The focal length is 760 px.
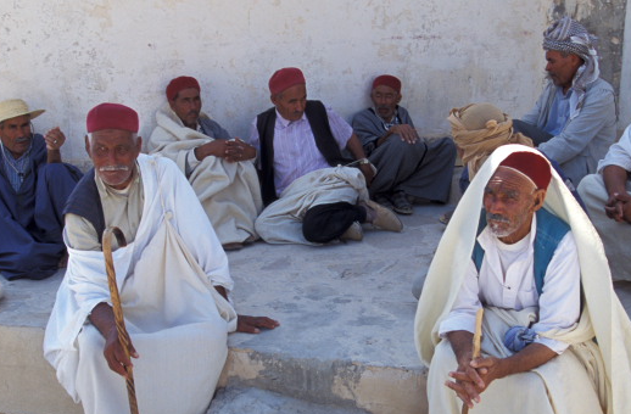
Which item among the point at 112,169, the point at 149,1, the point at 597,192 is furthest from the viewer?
the point at 149,1

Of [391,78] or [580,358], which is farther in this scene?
[391,78]

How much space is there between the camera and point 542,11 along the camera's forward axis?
6.08 m

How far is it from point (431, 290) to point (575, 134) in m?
2.35

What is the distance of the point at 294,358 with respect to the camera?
3117mm

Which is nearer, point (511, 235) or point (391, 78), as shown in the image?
point (511, 235)

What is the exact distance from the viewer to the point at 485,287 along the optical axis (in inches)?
109

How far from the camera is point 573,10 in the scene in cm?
594

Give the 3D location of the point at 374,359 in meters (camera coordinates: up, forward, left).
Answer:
(-0.62, 3.06, -0.24)

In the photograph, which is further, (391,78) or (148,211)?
(391,78)

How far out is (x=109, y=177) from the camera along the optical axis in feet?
10.0

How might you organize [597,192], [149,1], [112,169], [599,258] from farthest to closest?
[149,1], [597,192], [112,169], [599,258]

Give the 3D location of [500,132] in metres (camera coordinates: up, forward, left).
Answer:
(0.40, 4.18, -0.99)

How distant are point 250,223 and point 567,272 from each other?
2842 mm

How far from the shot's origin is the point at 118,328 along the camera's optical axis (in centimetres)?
266

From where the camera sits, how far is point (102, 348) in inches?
110

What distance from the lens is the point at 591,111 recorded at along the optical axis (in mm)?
4765

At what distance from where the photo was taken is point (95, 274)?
9.91ft

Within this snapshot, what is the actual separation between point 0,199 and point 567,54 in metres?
3.65

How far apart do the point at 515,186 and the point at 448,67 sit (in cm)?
371

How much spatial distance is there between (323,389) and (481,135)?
181cm

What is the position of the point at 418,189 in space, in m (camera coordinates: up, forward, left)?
(0.13, 5.76, -0.77)

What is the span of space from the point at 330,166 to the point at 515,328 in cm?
299
